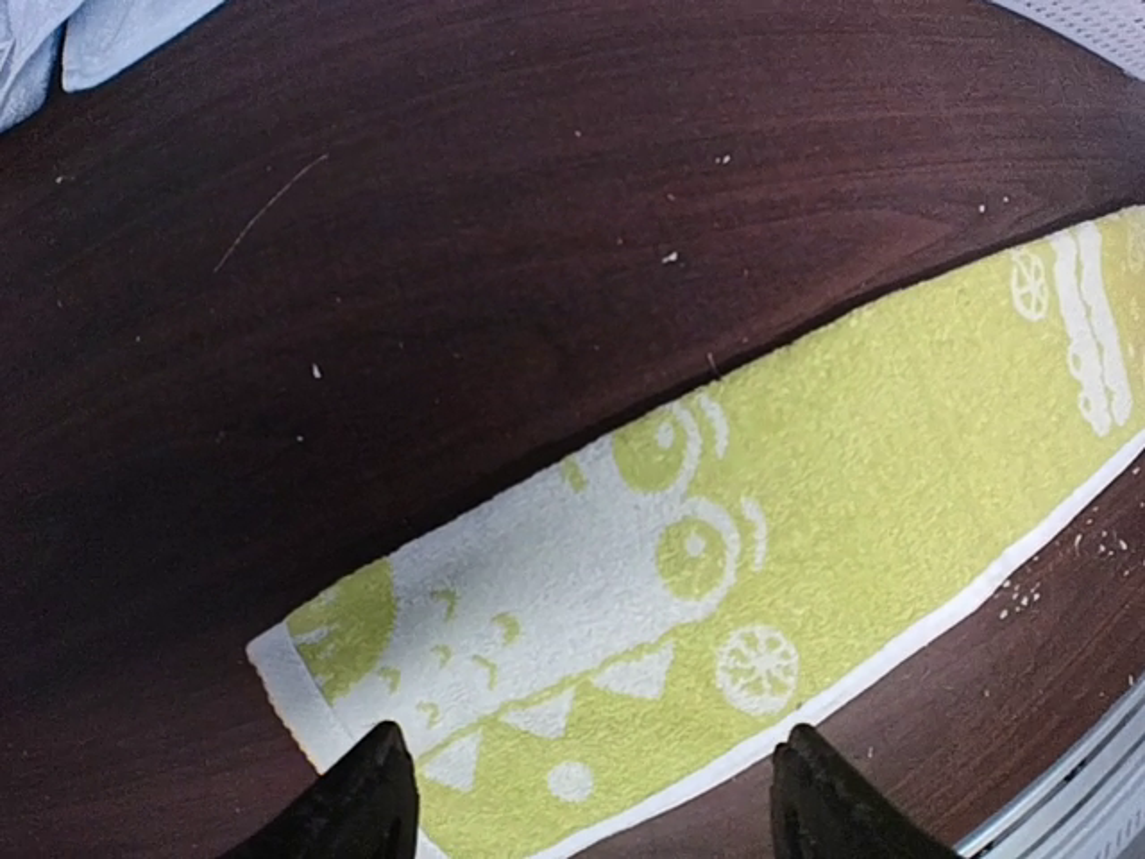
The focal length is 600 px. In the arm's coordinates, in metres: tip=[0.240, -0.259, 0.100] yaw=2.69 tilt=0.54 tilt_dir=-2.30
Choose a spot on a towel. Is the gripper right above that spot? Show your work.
Towel: pixel (605, 639)
Spot straight below the gripper: (549, 648)
Error right in the image ≈ 0.017 m
Error up in the image ≈ 0.002 m
Image right, in the arm's axes = (cos(yaw), sin(yaw)) = (cos(2.69), sin(2.69)) = (-0.900, 0.436)
Image up, in the arm's axes = (-sin(yaw), cos(yaw)) = (-0.436, -0.900)
Move = error right × image right + error up × image up = 0.017 × (-0.900, 0.436) + 0.002 × (-0.436, -0.900) = (-0.016, 0.006) m
Target = tip + move = (0.240, -0.259) + (-0.016, 0.006) = (0.224, -0.253) m
Length of the move = √((-0.016)² + 0.006²) = 0.017 m
Lined up (within 0.02 m)? 0.017 < 0.02, so yes
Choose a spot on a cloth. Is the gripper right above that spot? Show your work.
Cloth: pixel (145, 25)
Spot straight below the gripper: (549, 648)
Error right in the image ≈ -0.178 m
Error up in the image ≈ 0.236 m
Image right, in the arm's axes = (cos(yaw), sin(yaw)) = (cos(2.69), sin(2.69)) = (-0.900, 0.436)
Image up, in the arm's axes = (-sin(yaw), cos(yaw)) = (-0.436, -0.900)
Move = error right × image right + error up × image up = -0.178 × (-0.900, 0.436) + 0.236 × (-0.436, -0.900) = (0.057, -0.290) m
Target = tip + move = (0.240, -0.259) + (0.057, -0.290) = (0.297, -0.549) m
Length of the move = √(0.057² + (-0.290)²) = 0.296 m
Lined up (within 0.02 m)? 0.296 ≥ 0.02, so no
